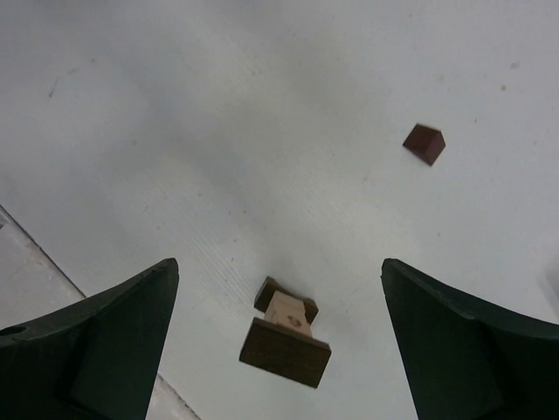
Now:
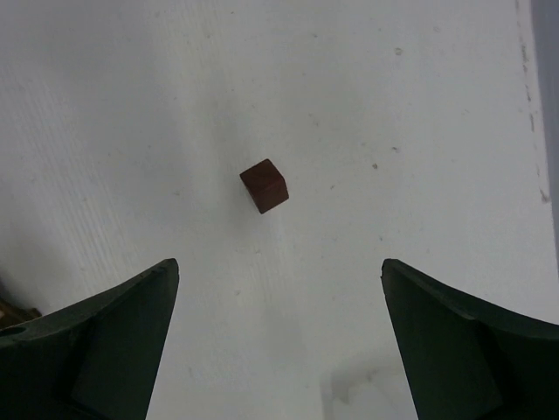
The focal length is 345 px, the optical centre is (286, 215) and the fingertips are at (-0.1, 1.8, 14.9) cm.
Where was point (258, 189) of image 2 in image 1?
[424, 147]
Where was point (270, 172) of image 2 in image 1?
[426, 132]
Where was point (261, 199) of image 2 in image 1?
[429, 154]
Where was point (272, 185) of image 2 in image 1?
[433, 140]
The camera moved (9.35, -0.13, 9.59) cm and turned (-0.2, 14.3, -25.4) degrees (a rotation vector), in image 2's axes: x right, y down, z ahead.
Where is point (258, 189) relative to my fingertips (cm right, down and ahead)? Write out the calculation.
Same point in image 1: (424, 147)
Lens distortion: small
With the camera's turn undone = (424, 147) rotated by (0.2, -14.3, 25.4) degrees = (349, 194)
Parallax in x = 349 − 258 = 91 px
Pixels from centre = 349 − 286 = 63 px
Depth = (focal length × move right − pixels from centre × move ahead) ÷ parallax = (345 × 9.35 − 63 × 9.59) ÷ 91 = (3225.75 − 604.17) ÷ 91 = 2621.58 ÷ 91 = 28.8 cm
Right of the camera = (x − centre x) × depth ÷ focal length = (258 − 286) × 28.8 ÷ 345 = -2.3 cm
Down from the camera = (y − centre y) × depth ÷ focal length = (189 − 215) × 28.8 ÷ 345 = -2.2 cm
From the fingertips = (right, down, depth) − fingertips = (-2.3, -2.2, 28.8) − (-0.1, 1.8, 14.9) = (-2.2, -4.0, 13.9) cm
Would the fingertips close on that exact spot? no
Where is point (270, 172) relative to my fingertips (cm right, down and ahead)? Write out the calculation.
Same point in image 1: (426, 132)
Lens distortion: small
With the camera's turn undone = (426, 132) rotated by (0.2, -14.3, 25.4) degrees = (356, 182)
Parallax in x = 356 − 270 = 86 px
Pixels from centre = 356 − 286 = 70 px
Depth = (focal length × move right − pixels from centre × move ahead) ÷ parallax = (345 × 9.35 − 70 × 9.59) ÷ 86 = (3225.75 − 671.3) ÷ 86 = 2554.45 ÷ 86 = 29.7 cm
Right of the camera = (x − centre x) × depth ÷ focal length = (270 − 286) × 29.7 ÷ 345 = -1.4 cm
Down from the camera = (y − centre y) × depth ÷ focal length = (172 − 215) × 29.7 ÷ 345 = -3.7 cm
From the fingertips = (right, down, depth) − fingertips = (-1.4, -3.7, 29.7) − (-0.1, 1.8, 14.9) = (-1.3, -5.5, 14.8) cm
Would the fingertips close on that exact spot? no
